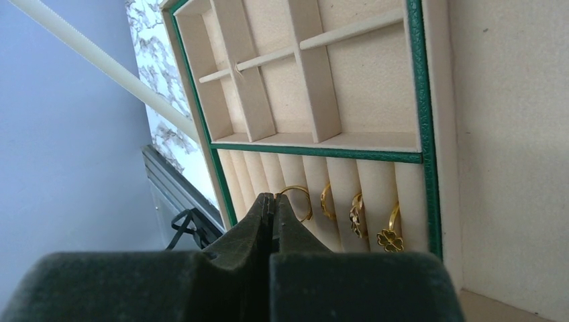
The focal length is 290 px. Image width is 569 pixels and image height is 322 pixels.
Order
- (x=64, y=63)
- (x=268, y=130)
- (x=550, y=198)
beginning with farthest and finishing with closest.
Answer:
(x=64, y=63)
(x=268, y=130)
(x=550, y=198)

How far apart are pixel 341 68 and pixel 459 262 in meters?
0.089

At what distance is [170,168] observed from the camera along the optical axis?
49.1 centimetres

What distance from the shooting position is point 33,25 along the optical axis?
0.371 m

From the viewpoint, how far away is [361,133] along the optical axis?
12.3 centimetres

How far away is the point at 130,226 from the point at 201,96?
0.525 meters

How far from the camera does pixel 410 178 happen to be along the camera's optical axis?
0.324 feet

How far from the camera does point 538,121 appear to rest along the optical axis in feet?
0.267

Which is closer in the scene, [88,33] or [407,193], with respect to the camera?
[407,193]

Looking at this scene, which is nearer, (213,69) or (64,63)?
(213,69)

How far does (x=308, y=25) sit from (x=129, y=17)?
1.249 ft

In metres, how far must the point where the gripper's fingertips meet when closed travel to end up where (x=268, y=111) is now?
0.051

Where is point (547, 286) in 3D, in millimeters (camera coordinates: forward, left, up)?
(93, -85, -40)

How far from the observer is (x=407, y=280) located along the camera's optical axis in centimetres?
3.1

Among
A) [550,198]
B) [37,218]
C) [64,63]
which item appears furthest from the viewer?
[37,218]

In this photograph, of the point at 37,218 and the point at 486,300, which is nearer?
the point at 486,300

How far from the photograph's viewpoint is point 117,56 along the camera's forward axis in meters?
0.447

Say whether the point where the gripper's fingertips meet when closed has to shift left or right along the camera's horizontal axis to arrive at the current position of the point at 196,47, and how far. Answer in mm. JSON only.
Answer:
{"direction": "left", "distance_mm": 52}

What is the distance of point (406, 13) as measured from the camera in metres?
0.080

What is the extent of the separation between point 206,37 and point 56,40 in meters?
0.344

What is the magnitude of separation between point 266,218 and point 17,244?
57.6 cm

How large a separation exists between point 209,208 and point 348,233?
0.313m

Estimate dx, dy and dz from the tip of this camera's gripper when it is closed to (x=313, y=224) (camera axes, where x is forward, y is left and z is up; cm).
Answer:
(0.2, -1.9, -1.3)

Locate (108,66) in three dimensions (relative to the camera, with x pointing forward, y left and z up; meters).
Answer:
(0.160, 0.098, 0.054)

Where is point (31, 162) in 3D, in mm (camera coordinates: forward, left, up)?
(435, 385, 0)

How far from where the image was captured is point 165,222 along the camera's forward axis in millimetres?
609

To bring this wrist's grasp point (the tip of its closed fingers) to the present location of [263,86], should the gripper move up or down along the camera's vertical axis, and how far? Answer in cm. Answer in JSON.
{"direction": "up", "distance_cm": 6.1}
